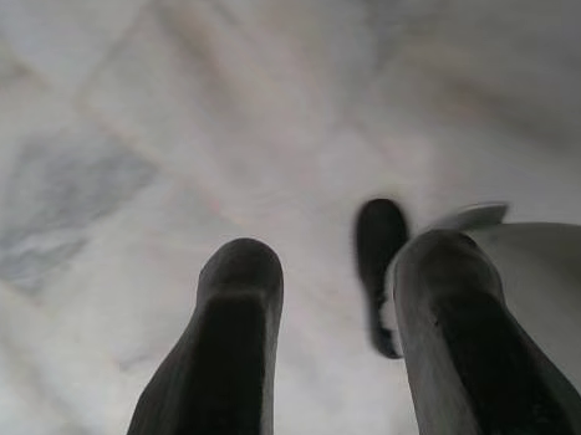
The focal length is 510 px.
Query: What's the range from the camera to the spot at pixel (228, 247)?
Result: Its depth is about 0.100 m.
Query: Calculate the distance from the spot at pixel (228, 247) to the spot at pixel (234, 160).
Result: Around 0.503 m.
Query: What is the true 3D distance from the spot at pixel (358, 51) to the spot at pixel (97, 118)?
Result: Close to 0.312 m.
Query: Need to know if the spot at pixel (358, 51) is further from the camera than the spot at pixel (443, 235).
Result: Yep
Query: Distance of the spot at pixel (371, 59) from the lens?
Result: The camera is 0.576 m from the spot at pixel (371, 59).
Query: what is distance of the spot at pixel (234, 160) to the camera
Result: The camera is 0.596 m from the spot at pixel (234, 160).
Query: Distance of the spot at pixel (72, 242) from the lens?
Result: Roughly 0.627 m from the viewpoint.
